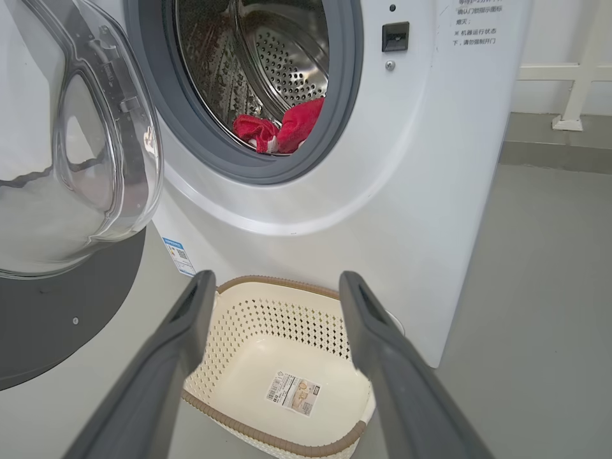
<question>which is deeper the spot at 148,67 or the spot at 333,369</question>
<answer>The spot at 333,369.</answer>
<question>I want to know how far the spot at 16,344 is from the camera. Report lengths in inches.</question>
<answer>~8.7 in.</answer>
<question>Depth of the spot at 547,353 minus depth of the spot at 122,55, in inches?</question>
<answer>~8.2 in.</answer>
<question>Between the spot at 547,353 and the spot at 148,67, what's the distance, in inches?</question>
<answer>~28.7 in.</answer>
<question>What's the camera's distance to the spot at 21,123, in inches?</question>
<answer>~7.6 in.</answer>
<question>Report the depth value at the spot at 409,65. Report lengths in inches.</question>
<answer>~11.1 in.</answer>
<question>what is distance between the spot at 409,65 and the spot at 122,55
Report lengths in inches.</question>
<answer>~11.2 in.</answer>
